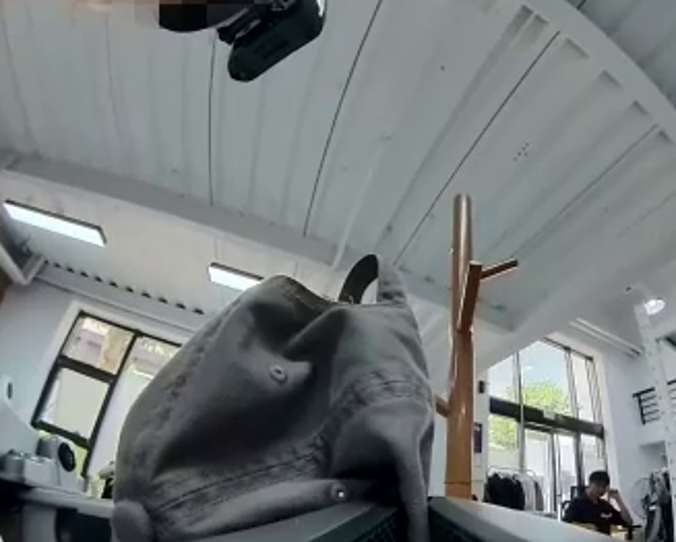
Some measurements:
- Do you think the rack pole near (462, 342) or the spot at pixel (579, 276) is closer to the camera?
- Of the rack pole near (462, 342) and the spot at pixel (579, 276), the one in front from the camera's view is the rack pole near (462, 342).
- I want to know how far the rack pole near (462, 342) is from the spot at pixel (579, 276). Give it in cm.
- As the crow flies, the rack pole near (462, 342) to the spot at pixel (579, 276) is 218.2cm.
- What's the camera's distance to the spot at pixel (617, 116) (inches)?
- The camera sees the spot at pixel (617, 116) at a depth of 47.0in.
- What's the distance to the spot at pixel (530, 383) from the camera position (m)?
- From where the picture was taken, the spot at pixel (530, 383) is about 4.721m away.
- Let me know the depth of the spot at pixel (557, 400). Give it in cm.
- The spot at pixel (557, 400) has a depth from the camera of 466.4cm.
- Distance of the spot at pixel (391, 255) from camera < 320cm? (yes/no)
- Yes
